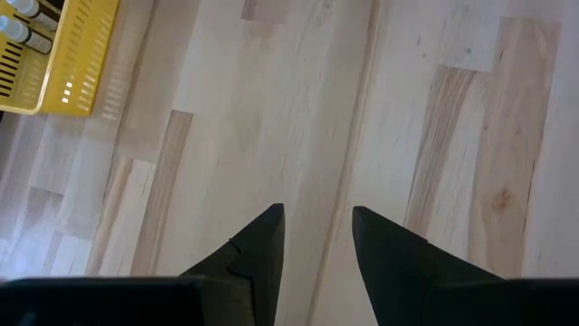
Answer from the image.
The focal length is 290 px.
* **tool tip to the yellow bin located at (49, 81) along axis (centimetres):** 14.0
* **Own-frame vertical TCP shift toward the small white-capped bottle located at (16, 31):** up
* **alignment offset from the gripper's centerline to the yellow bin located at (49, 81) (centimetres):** left by 20.2, up by 3.9
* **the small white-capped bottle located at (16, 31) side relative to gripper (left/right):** left
